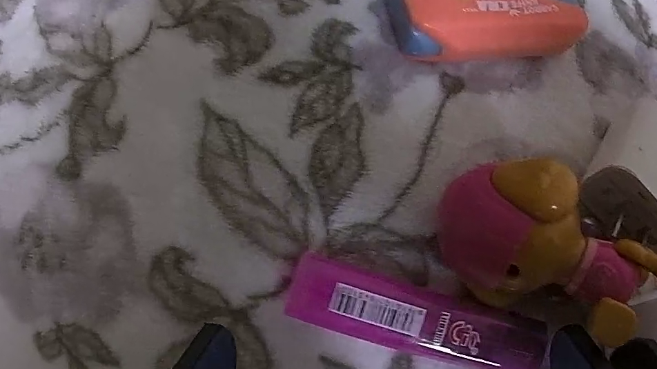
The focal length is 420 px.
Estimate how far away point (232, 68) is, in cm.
13.0
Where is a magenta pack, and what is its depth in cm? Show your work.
Location: (340, 298)
Edges: (407, 351), (426, 290)
Size in the image = √((426 - 407)² + (351 - 290)²) = 64 px
Real size ≈ 1.8 cm
Depth = focal length · real size / size in the image = 420 · 1.8 / 64 = 11.8 cm
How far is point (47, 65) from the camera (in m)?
0.118
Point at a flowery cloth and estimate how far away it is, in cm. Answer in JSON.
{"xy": [125, 80], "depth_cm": 12.3}
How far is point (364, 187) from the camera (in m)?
0.131
